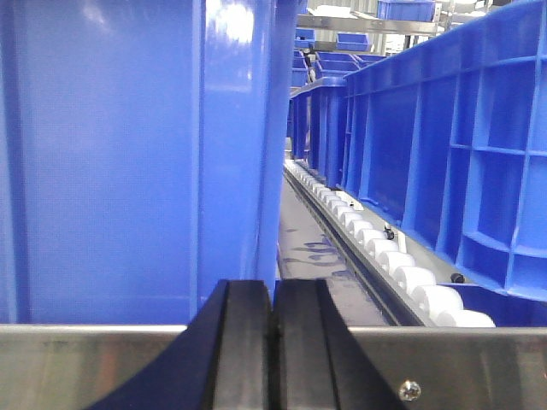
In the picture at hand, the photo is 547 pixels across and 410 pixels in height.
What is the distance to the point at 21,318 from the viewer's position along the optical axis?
0.200 m

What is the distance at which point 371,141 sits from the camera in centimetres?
46.2

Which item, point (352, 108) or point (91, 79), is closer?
point (91, 79)

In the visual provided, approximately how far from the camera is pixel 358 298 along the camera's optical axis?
0.371 metres

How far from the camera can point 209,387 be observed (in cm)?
6.9

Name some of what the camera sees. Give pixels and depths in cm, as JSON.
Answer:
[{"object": "white roller track", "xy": [376, 248], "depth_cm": 42.9}]

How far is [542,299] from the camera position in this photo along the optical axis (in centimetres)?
23.9

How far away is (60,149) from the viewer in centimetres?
18.3

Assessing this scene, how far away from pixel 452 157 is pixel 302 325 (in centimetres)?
23.7

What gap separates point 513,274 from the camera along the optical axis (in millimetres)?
254

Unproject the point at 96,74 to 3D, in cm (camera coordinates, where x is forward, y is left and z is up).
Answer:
(17.6, 6.9, 4.6)

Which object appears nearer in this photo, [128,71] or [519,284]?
[128,71]

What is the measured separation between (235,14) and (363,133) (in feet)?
1.084

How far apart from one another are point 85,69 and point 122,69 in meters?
0.015

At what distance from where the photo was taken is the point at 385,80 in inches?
16.24

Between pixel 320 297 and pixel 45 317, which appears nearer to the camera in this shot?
pixel 320 297

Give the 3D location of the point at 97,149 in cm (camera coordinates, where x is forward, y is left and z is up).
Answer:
(18.6, 7.2, 1.6)

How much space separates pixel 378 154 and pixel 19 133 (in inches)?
13.60
